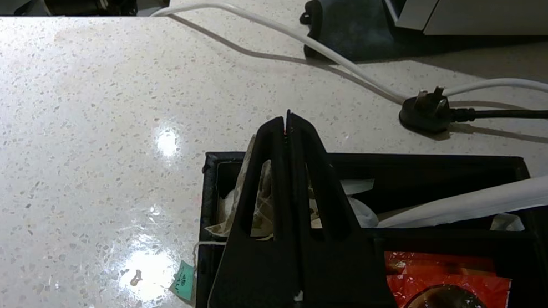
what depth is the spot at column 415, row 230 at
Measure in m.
0.18
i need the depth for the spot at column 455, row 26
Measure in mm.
340
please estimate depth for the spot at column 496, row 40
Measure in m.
0.37
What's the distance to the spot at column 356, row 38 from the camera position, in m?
0.35
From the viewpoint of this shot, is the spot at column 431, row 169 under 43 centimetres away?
Yes
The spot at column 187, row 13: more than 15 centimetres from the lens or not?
Yes
